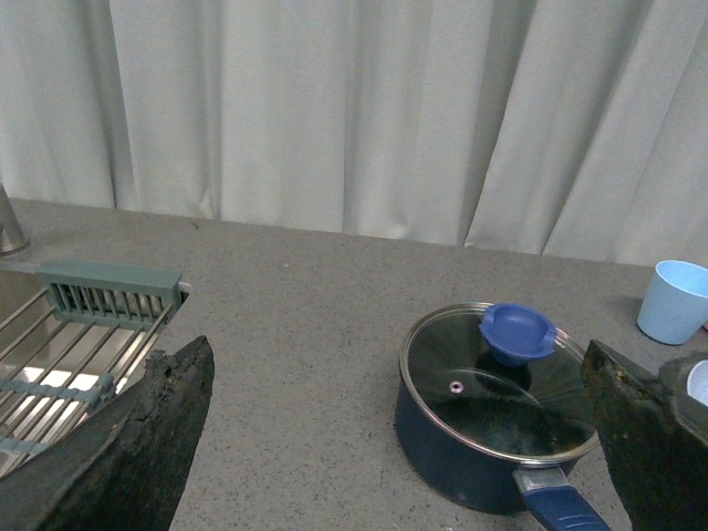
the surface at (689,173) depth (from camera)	61.3 cm
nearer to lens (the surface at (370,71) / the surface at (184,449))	the surface at (184,449)
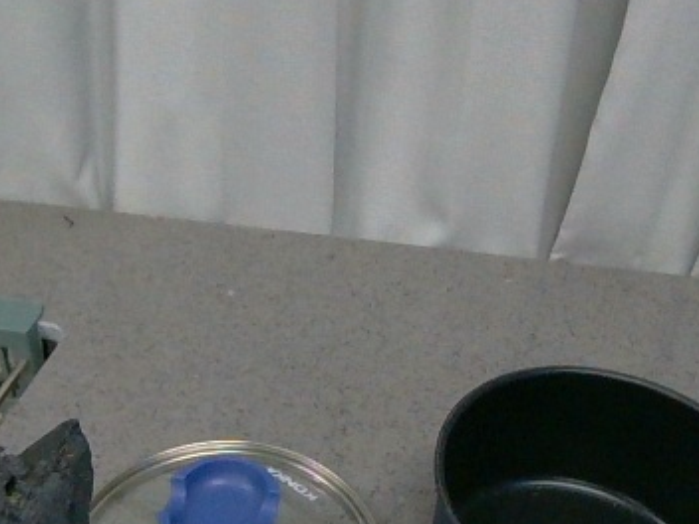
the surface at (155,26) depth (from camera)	64.4 cm
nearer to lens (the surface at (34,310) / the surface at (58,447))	the surface at (58,447)
